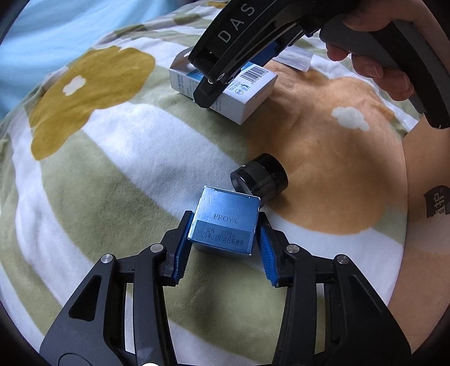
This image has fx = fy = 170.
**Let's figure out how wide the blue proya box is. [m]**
about 0.036m

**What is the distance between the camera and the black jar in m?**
about 0.117m

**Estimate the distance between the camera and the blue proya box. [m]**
about 0.094m

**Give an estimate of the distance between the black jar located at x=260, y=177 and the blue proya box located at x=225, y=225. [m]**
about 0.042m

